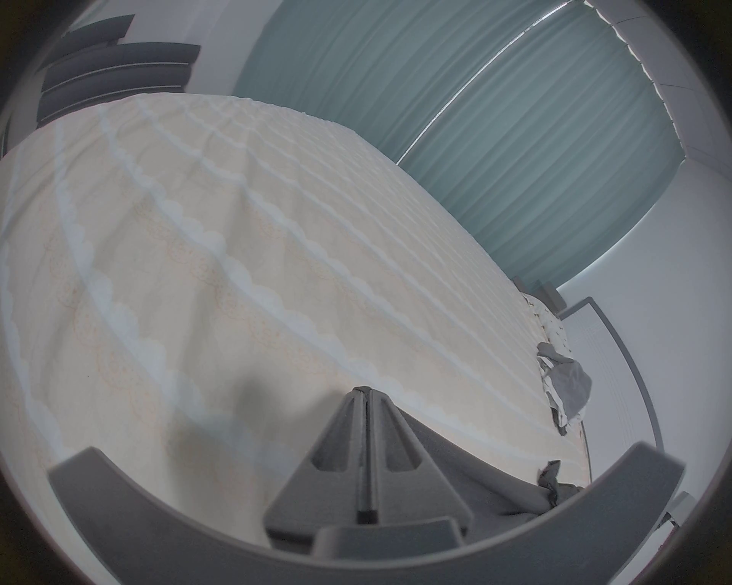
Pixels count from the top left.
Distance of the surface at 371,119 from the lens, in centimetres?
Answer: 109.7
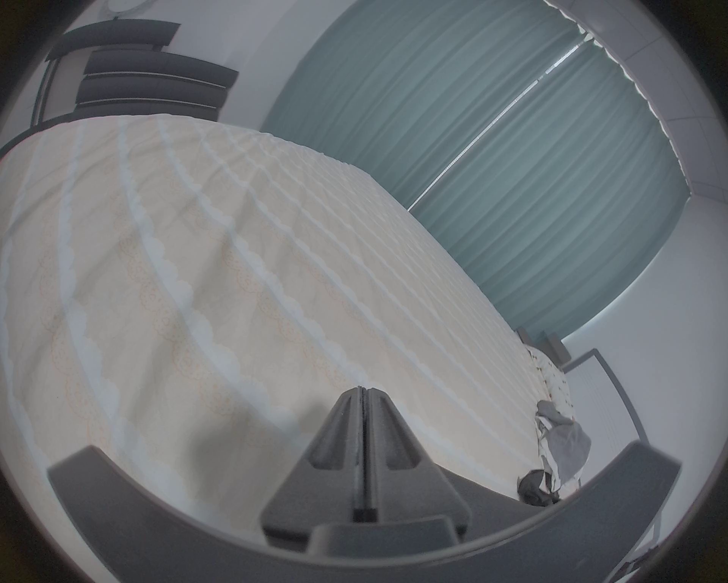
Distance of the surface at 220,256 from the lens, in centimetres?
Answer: 15.2
